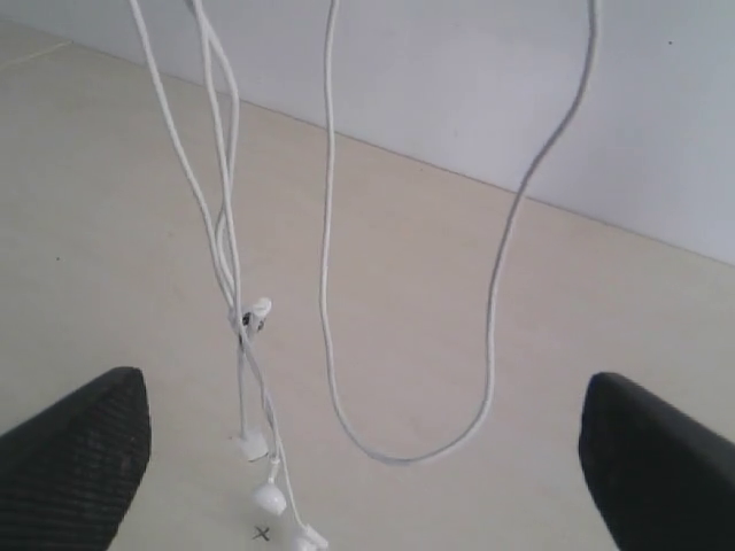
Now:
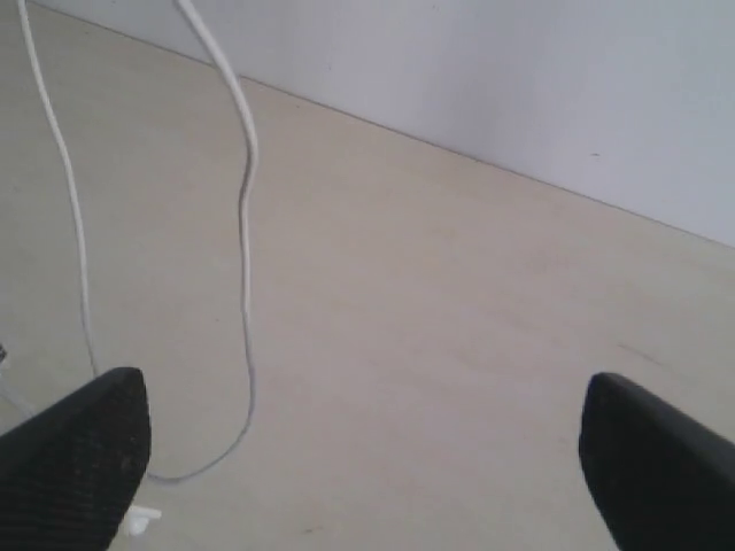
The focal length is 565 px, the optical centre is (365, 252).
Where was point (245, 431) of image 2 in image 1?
[387, 466]
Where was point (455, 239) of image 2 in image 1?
[587, 297]
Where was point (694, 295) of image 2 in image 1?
out of view
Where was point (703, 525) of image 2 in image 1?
on the gripper
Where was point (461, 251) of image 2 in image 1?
[594, 309]
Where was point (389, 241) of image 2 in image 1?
[519, 295]
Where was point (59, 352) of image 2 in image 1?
[209, 376]
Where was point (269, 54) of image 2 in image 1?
[397, 123]
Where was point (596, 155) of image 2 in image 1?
out of view
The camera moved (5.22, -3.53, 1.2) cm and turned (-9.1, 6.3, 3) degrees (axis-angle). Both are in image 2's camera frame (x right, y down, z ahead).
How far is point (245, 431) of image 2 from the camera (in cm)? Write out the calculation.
Same point in image 1: (387, 466)
Lens distortion: small
Without the rotation = (387, 466) rotated by (9.1, -6.3, -3) degrees = (334, 369)
Shift in x = 334 - 245 = 89 px
Pixels from centre = 334 - 365 = -31 px
Depth = (focal length × move right - pixels from centre × move ahead) / shift = (565 × 5.22 - (-31) × 1.2) / 89 = (2949.3 - (-37.2)) / 89 = 2986.5 / 89 = 33.6 cm
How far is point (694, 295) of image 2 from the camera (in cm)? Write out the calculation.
Same point in image 1: out of view, so can't triangulate
Estimated depth ≈ 43.2 cm
